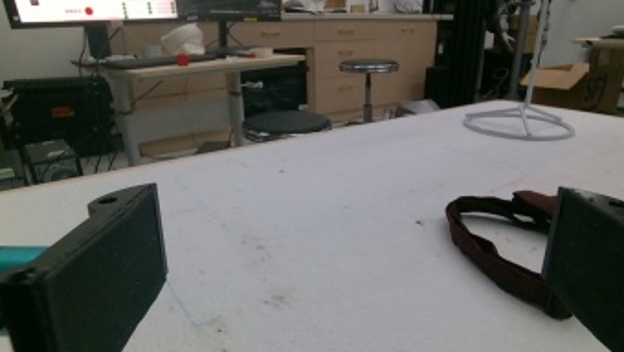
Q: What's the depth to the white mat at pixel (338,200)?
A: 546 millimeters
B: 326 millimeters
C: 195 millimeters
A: B
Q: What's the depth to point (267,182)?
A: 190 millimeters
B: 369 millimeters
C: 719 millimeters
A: B
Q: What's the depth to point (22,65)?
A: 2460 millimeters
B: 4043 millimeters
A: A
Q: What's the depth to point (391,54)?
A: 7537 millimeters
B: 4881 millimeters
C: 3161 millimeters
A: C
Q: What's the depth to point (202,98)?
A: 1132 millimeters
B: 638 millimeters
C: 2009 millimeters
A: C
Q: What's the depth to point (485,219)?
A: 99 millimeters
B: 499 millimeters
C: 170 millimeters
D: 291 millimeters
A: D
